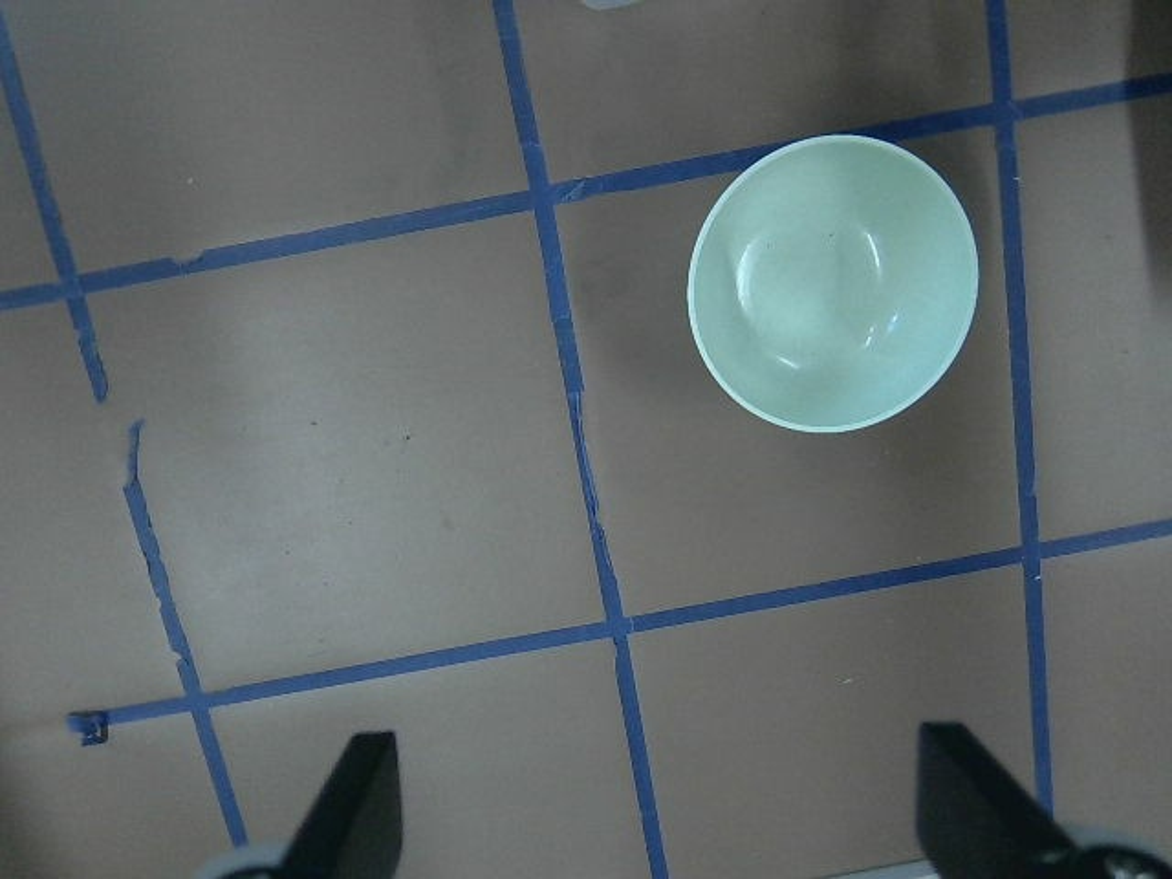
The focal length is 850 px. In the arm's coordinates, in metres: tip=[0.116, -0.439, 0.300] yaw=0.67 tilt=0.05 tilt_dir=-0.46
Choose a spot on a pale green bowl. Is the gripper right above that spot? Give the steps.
Pale green bowl: at (832, 275)
Going straight down, the gripper lands at: (600, 457)
Gap right in the image: about 0.122 m
Gap up in the image: about 0.095 m
Image right, in the arm's axes = (cos(yaw), sin(yaw)) = (cos(0.67), sin(0.67)) = (0.784, 0.621)
Image up, in the arm's axes = (-sin(yaw), cos(yaw)) = (-0.621, 0.784)
Move = gap right * image right + gap up * image up = 0.122 * (0.784, 0.621) + 0.095 * (-0.621, 0.784) = (0.037, 0.150) m
New position = tip + move = (0.116, -0.439) + (0.037, 0.150) = (0.153, -0.289) m
Distance to move = sqrt(0.037^2 + 0.150^2) = 0.154 m
Lined up (within 0.02 m)? 0.154 >= 0.02, so no
